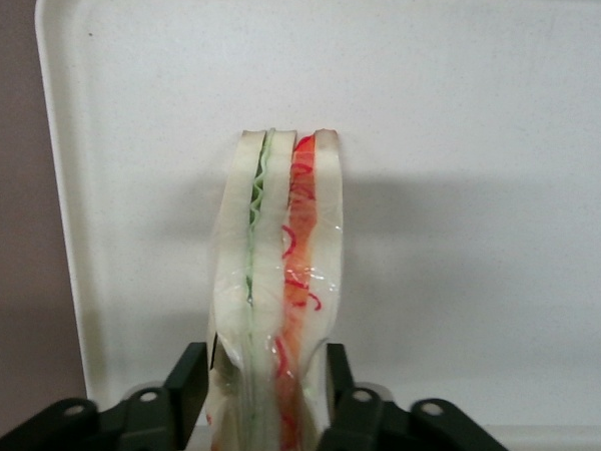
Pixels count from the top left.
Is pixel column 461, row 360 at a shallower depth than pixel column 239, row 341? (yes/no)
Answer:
no
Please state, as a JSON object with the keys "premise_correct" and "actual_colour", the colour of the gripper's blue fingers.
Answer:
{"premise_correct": false, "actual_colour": "black"}
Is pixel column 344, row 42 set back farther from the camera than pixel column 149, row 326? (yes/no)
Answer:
no
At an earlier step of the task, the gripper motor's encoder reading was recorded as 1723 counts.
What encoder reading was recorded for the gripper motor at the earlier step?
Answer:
The recorded encoder reading was 1723 counts.
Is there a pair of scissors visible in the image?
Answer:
No, there is no pair of scissors visible in the image.
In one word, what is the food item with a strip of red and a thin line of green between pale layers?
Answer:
Sandwich
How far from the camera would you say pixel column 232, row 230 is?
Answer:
15.4 cm
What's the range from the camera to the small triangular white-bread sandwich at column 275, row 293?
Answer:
14.2 cm
